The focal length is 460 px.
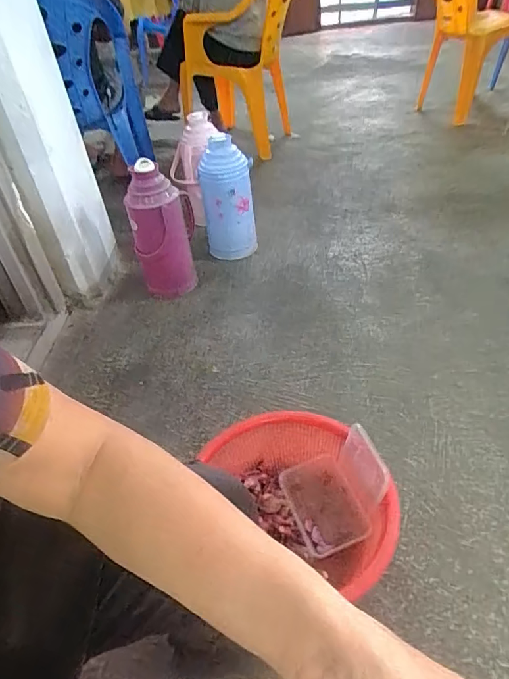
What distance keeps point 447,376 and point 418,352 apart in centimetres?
9.0

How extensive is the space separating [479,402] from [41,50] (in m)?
1.342

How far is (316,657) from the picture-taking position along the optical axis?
0.803 feet

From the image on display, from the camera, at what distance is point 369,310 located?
1.244m

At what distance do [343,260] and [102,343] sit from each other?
2.572 feet

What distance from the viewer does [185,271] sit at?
1337 millimetres

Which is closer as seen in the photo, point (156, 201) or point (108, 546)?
point (108, 546)

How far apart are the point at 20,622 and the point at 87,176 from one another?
4.174ft

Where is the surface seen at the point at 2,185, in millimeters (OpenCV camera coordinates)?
(-601, -368, 1091)

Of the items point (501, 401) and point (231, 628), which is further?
point (501, 401)

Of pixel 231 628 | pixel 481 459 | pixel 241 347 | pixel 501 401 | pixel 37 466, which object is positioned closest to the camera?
pixel 231 628

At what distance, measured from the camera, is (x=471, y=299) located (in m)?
1.202

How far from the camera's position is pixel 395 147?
7.063 ft

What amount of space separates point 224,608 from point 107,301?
122.8 cm

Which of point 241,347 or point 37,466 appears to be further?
point 241,347

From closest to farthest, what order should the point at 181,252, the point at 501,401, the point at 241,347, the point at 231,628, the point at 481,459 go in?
1. the point at 231,628
2. the point at 481,459
3. the point at 501,401
4. the point at 241,347
5. the point at 181,252

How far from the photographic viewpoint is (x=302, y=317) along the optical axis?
1234mm

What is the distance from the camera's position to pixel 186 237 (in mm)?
1292

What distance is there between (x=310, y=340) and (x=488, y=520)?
0.563 metres

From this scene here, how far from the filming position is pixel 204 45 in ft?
7.018

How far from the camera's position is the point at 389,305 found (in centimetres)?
126.0

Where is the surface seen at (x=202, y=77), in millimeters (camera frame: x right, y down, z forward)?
(-268, -1340, 2345)

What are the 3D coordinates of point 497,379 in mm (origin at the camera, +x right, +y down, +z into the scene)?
(542, 90, 1021)
